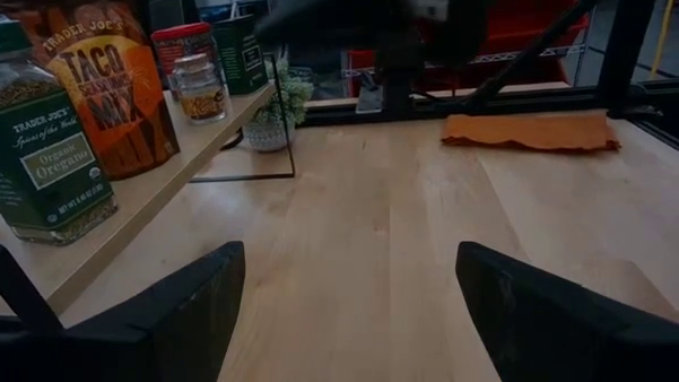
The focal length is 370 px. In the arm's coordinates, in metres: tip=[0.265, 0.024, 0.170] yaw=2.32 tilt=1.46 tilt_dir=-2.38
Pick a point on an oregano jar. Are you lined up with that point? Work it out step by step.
Oregano jar: at (33, 147)
Going straight down, the gripper lands: below the picture
Offset right in the picture ≈ -0.145 m
Offset up in the picture ≈ 0.075 m
Picture right, in the arm's axes = (cos(yaw), sin(yaw)) = (cos(2.32), sin(2.32)) = (-0.681, 0.732)
Picture up, in the arm's axes = (-sin(yaw), cos(yaw)) = (-0.732, -0.681)
Move = offset right * picture right + offset up * picture up = -0.145 * (-0.681, 0.732) + 0.075 * (-0.732, -0.681) = (0.044, -0.157) m
New position = tip + move = (0.265, 0.024) + (0.044, -0.157) = (0.309, -0.133) m
Distance to move = sqrt(0.044^2 + (-0.157)^2) = 0.163 m
Lined up (within 0.02 m)? 0.163 >= 0.02, so no
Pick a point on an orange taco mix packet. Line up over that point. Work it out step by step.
Orange taco mix packet: at (109, 85)
Going straight down, the gripper lands: below the picture
Offset right in the picture ≈ -0.144 m
Offset up in the picture ≈ 0.154 m
Picture right, in the arm's axes = (cos(yaw), sin(yaw)) = (cos(2.32), sin(2.32)) = (-0.681, 0.732)
Picture up, in the arm's axes = (-sin(yaw), cos(yaw)) = (-0.732, -0.681)
Move = offset right * picture right + offset up * picture up = -0.144 * (-0.681, 0.732) + 0.154 * (-0.732, -0.681) = (-0.015, -0.210) m
New position = tip + move = (0.265, 0.024) + (-0.015, -0.210) = (0.250, -0.186) m
Distance to move = sqrt((-0.015)^2 + (-0.210)^2) = 0.211 m
Lined up already (within 0.02 m)? 0.211 >= 0.02, so no
